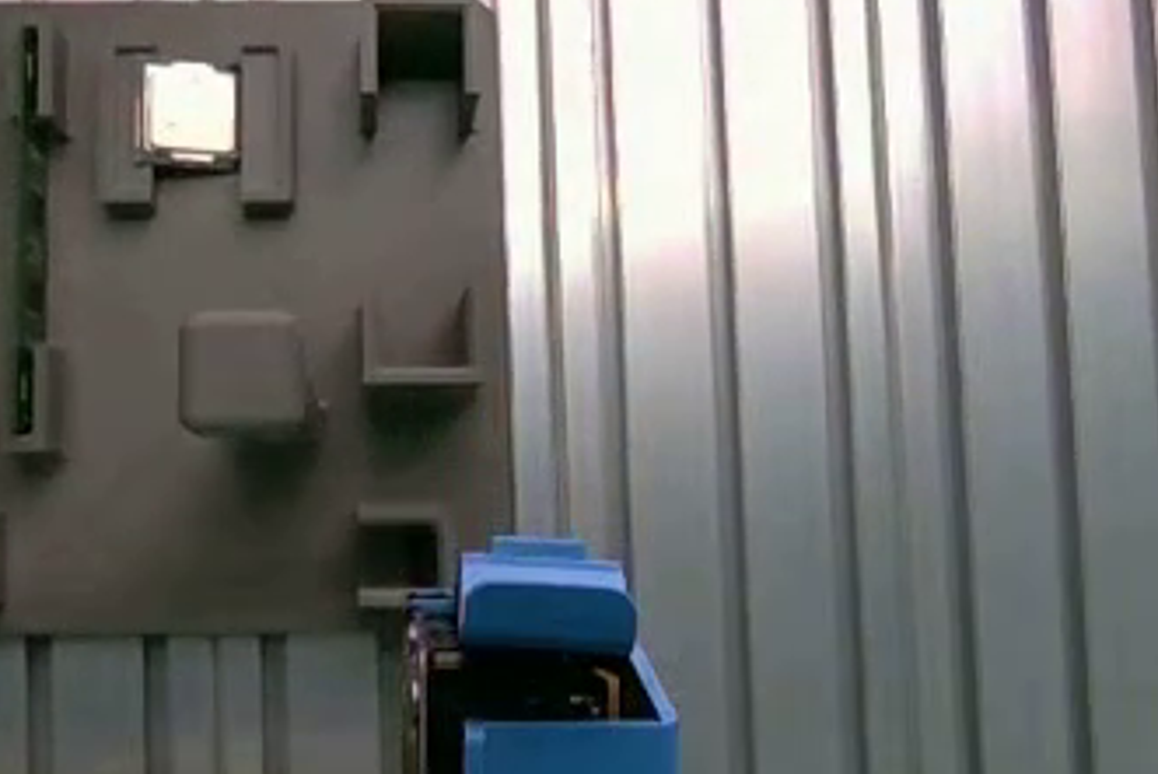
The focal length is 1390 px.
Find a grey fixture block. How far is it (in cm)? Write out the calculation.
Location: (201, 278)
Edges: (190, 5), (200, 632)
Apparent size = √((200 − 190)² + (632 − 5)²) = 627 px
True size ≈ 21.3 cm
Distance from the camera = focal length × true size / apparent size = 1390 × 21.3 / 627 = 47.2 cm
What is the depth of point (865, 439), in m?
0.479
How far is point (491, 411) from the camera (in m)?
0.472
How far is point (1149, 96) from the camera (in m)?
0.493
